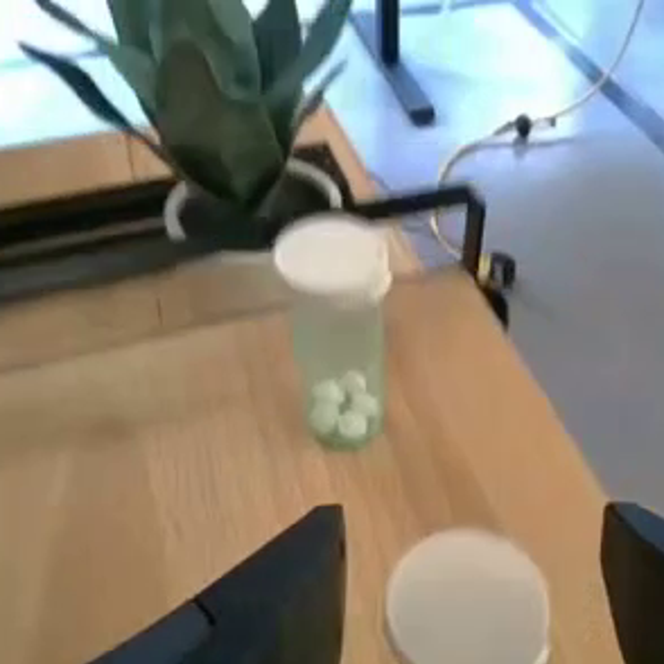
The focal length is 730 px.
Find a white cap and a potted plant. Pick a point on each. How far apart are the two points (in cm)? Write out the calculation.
White cap: pixel (464, 586), depth ≈ 11.5 cm
Potted plant: pixel (217, 132), depth ≈ 32.8 cm
Gap in the image plane ≈ 18.1 cm
Depth gap = 32.8 - 11.5 = 21.3 cm
Distance = √(gap in the image plane² + depth gap²) = √(18.1² + 21.3²) = 28.0 cm
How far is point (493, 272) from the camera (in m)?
1.739
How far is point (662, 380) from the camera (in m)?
1.559
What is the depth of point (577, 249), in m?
1.825
